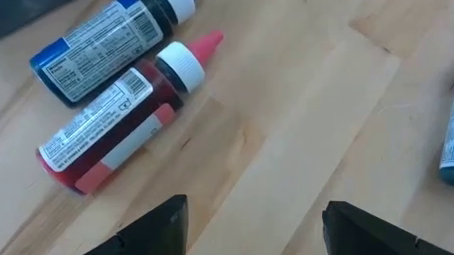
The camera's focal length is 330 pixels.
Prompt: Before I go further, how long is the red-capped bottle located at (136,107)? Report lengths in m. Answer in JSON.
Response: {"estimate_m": 0.12}

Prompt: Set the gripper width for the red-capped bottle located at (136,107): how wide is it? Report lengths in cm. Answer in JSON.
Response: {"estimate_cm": 3}

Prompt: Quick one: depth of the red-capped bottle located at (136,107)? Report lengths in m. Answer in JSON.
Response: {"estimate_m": 0.16}

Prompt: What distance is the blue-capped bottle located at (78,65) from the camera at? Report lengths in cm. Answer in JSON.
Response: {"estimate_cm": 17}

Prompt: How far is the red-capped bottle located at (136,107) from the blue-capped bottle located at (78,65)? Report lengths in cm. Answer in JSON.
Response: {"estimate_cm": 4}

